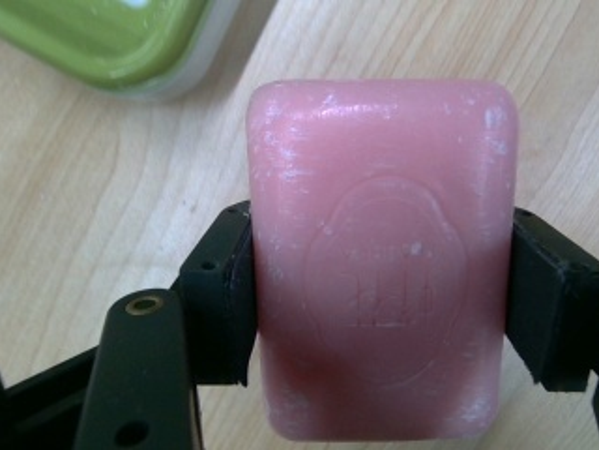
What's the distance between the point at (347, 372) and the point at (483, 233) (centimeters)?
3.8 centimeters
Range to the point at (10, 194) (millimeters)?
158 millimeters
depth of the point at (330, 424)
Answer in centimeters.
8.5 centimeters
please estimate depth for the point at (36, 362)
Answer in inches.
6.6 inches
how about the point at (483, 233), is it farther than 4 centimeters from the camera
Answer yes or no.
yes
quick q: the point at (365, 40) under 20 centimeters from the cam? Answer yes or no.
yes
